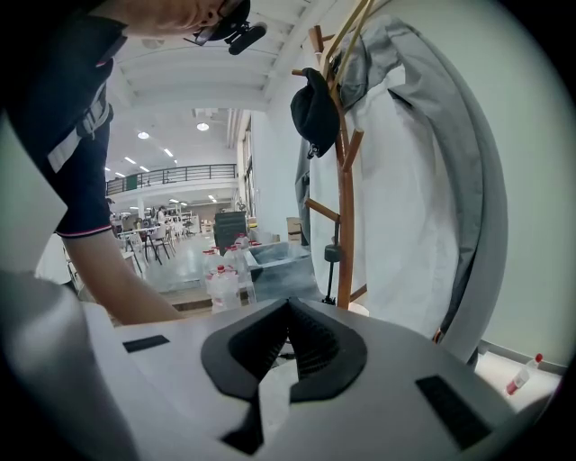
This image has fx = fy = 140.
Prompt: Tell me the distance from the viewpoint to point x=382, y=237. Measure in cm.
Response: approximately 20.9 cm

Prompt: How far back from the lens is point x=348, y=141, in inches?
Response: approximately 10.0 in

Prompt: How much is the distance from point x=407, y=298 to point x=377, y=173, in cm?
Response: approximately 21.8 cm

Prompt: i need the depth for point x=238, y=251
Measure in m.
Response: approximately 1.501 m

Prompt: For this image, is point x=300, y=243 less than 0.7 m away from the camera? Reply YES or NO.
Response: NO

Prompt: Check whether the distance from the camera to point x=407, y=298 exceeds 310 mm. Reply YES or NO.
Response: NO

